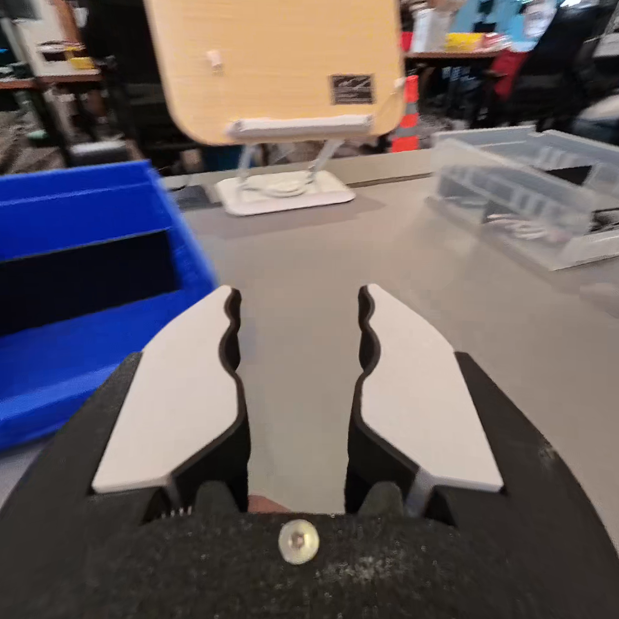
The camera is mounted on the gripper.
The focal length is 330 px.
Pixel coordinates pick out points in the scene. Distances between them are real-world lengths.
the spot at pixel 506,74–the spot at pixel 270,143 distance - 182 cm
further back: the spot at pixel 383,112 or the spot at pixel 270,143 - the spot at pixel 270,143
camera range gap the spot at pixel 506,74 over the spot at pixel 246,190 - 189 cm
the spot at pixel 562,74 camera depth - 249 cm
